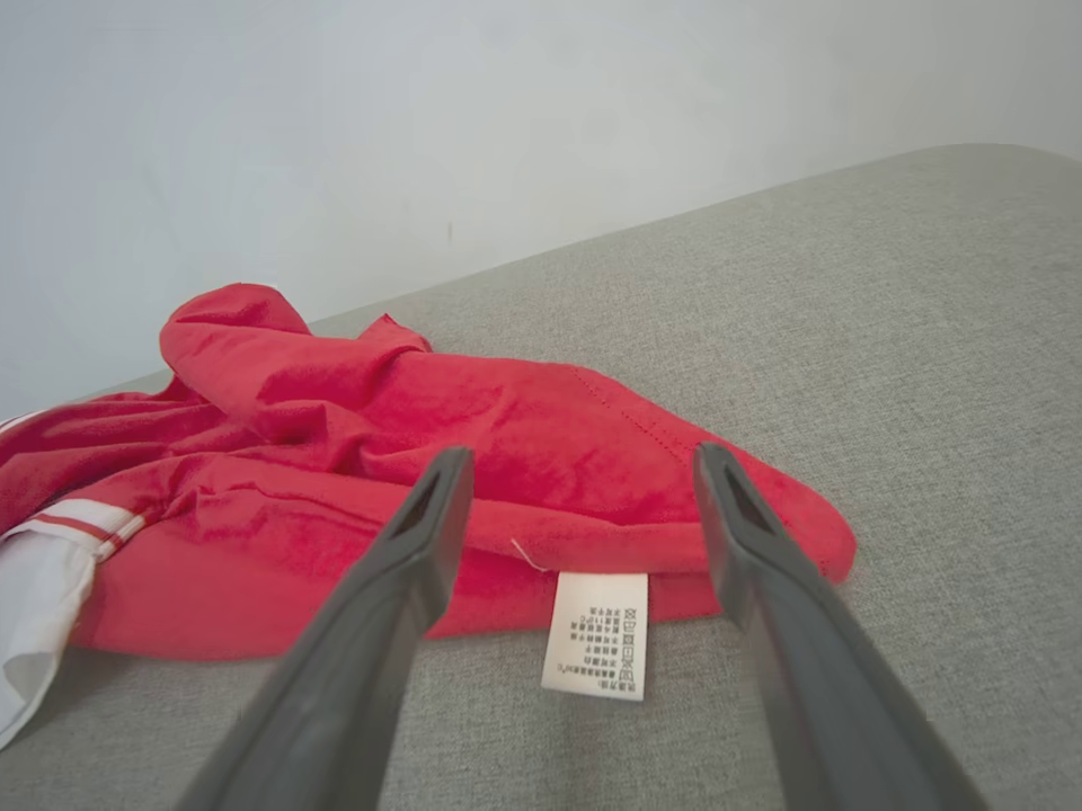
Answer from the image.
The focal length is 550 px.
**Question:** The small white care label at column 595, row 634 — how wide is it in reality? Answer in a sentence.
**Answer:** The estimated width of the small white care label at column 595, row 634 is 27 millimeters.

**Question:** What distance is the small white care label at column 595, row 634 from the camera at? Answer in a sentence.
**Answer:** Looking through the camera, the small white care label at column 595, row 634 is about 152 millimeters away.

